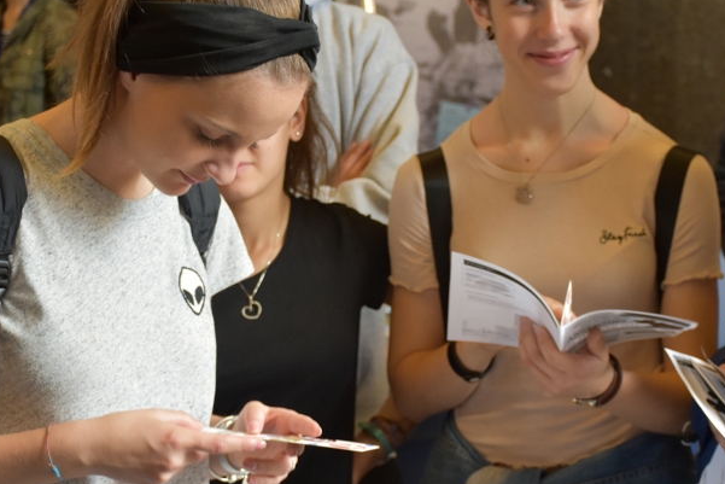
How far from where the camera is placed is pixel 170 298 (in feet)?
4.63

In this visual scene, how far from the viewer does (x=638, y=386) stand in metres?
1.76

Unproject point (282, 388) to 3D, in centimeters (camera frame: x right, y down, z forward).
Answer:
(-13, 24, 184)

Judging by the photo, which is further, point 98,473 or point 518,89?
point 518,89

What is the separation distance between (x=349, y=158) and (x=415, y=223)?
640mm

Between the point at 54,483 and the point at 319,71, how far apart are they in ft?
5.00

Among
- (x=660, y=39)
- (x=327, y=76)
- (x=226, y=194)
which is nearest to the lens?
(x=226, y=194)

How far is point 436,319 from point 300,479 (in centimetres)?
37

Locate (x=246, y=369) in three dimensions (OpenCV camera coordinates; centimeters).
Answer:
(-19, 21, 180)

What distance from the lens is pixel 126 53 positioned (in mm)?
1301

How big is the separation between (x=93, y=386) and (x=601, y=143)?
1034 mm

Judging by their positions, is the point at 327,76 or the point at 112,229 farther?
the point at 327,76

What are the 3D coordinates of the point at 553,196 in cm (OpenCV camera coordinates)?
(32, -8, 189)

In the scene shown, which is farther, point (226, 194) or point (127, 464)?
point (226, 194)

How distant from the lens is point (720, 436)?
4.59 ft

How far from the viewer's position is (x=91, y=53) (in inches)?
52.1

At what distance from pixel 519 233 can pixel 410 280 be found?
205 millimetres

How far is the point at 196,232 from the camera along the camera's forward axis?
60.2 inches

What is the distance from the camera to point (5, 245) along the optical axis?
125 cm

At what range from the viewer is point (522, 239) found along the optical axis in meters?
1.89

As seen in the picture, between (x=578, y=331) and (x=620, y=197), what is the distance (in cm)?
36

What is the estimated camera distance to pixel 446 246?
1924mm

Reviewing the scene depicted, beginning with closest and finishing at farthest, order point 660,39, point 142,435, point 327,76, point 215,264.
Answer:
point 142,435, point 215,264, point 327,76, point 660,39
